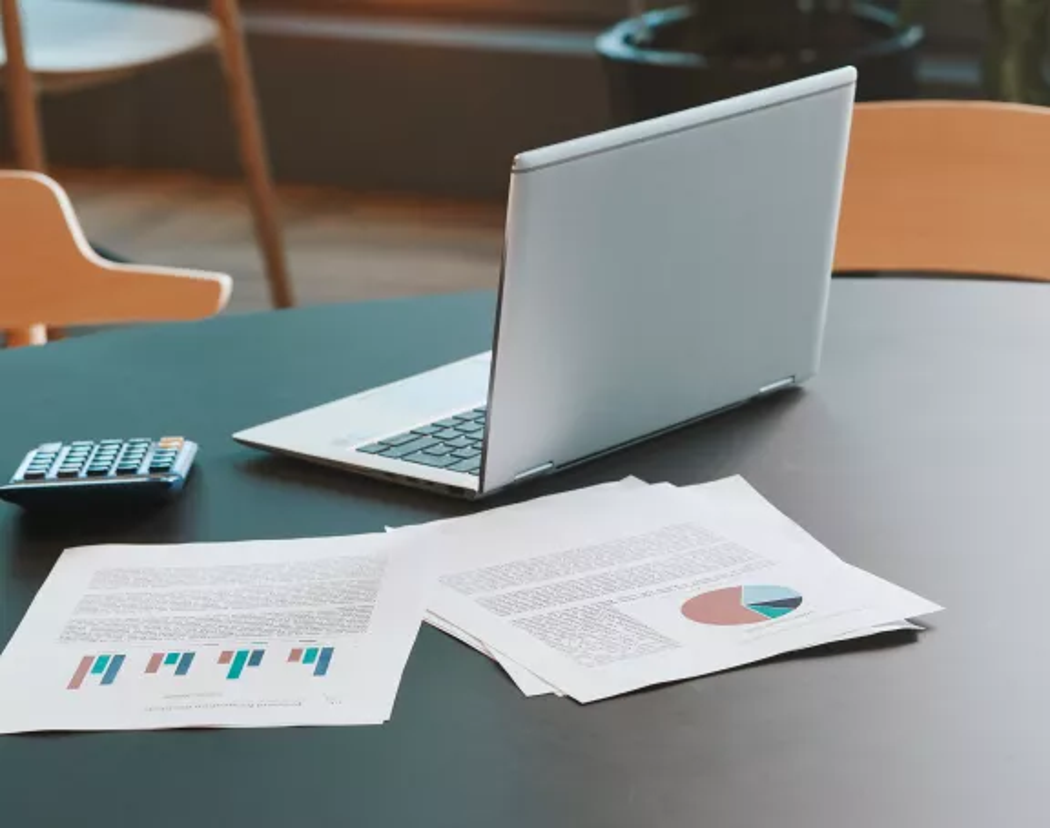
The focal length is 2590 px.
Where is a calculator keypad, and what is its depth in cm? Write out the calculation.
Pixel: (104, 460)
Edge pixels: (20, 467), (194, 453)
Apparent size = sqrt((194 - 20)^2 + (467 - 453)^2) = 175 px
Real size: about 9.6 cm
Depth = focal length * real size / apparent size = 2590 * 9.6 / 175 = 142.1 cm
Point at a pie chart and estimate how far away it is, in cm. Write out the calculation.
Pixel: (741, 606)
Edge pixels: (682, 611), (801, 600)
Apparent size = sqrt((801 - 682)^2 + (611 - 600)^2) = 120 px
Real size: about 5.9 cm
Depth = focal length * real size / apparent size = 2590 * 5.9 / 120 = 127.3 cm
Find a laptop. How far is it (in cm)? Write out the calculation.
Pixel: (622, 298)
Edge pixels: (360, 473), (846, 139)
Apparent size = sqrt((846 - 360)^2 + (473 - 139)^2) = 590 px
Real size: about 33.0 cm
Depth = focal length * real size / apparent size = 2590 * 33.0 / 590 = 144.9 cm
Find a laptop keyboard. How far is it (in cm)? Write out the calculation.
Pixel: (438, 444)
Edge pixels: (360, 451), (483, 438)
Apparent size = sqrt((483 - 360)^2 + (451 - 438)^2) = 124 px
Real size: about 7.1 cm
Depth = focal length * real size / apparent size = 2590 * 7.1 / 124 = 148.3 cm
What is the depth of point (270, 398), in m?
1.562
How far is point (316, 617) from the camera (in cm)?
128.8
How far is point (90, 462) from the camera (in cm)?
142.3
